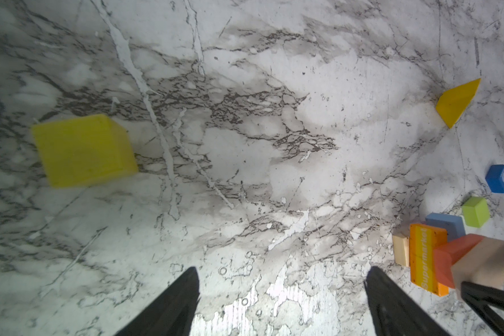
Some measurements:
my fingertips and the yellow cube located at (84, 151), less than 10 inches apart?
Yep.
Would you say the pale block located at (401, 250) is left or right of the gripper?
Right.
From the fingertips, how far forward (along the gripper axis) is the pale block located at (401, 250)?
3.5 inches.
